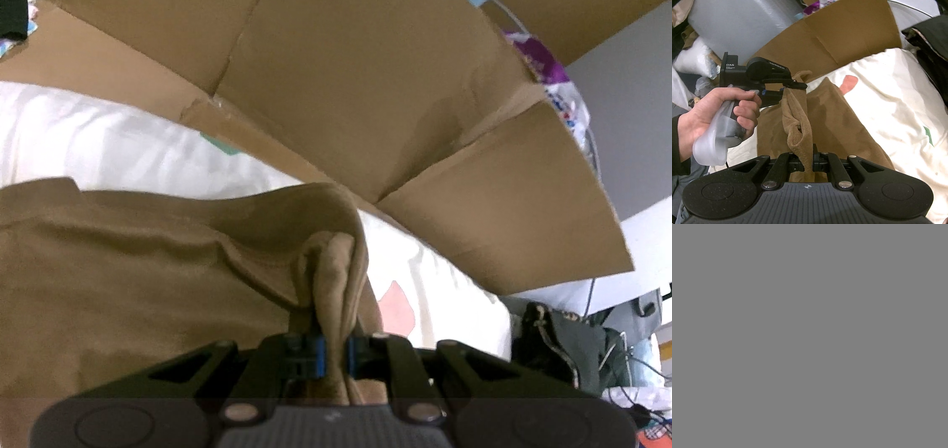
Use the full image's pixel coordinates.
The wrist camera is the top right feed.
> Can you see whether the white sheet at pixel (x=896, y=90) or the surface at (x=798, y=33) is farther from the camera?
The surface at (x=798, y=33)
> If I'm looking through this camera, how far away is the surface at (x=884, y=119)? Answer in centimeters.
20.8 centimeters
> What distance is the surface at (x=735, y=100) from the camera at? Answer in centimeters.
18.6 centimeters
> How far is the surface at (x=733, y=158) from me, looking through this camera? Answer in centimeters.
44.2 centimeters
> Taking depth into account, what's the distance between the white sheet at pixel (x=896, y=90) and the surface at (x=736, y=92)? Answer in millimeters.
302 millimeters
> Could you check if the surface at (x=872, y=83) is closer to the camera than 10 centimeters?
Nope
